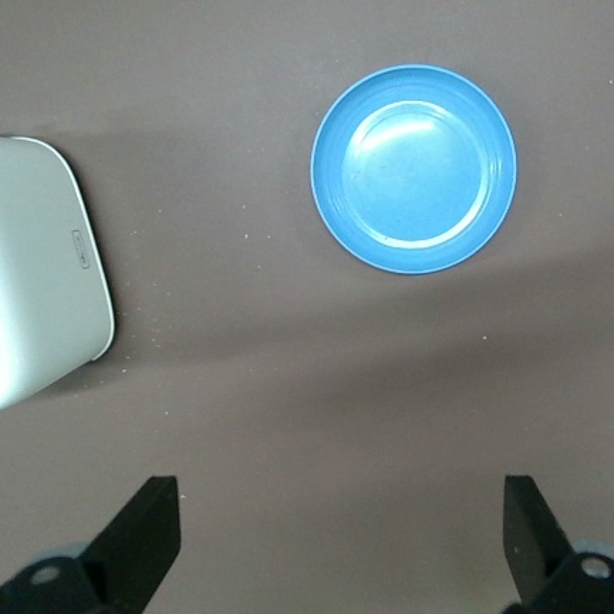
| lateral correction for the toaster at (14, 300) | left |
| gripper tip distance to the blue plate at (412, 159) | 42 centimetres |
| the toaster at (14, 300) forward distance from tips along the tool axis | 26 centimetres |
| the toaster at (14, 300) vertical displacement from fingertip boresight, wrist camera | up 2 centimetres |
